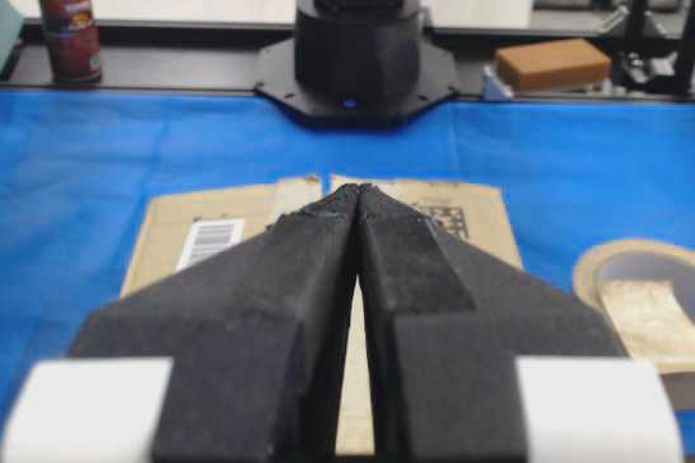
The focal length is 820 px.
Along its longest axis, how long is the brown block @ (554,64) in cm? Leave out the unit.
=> 11.2
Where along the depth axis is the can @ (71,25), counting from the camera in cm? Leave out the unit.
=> 81.6
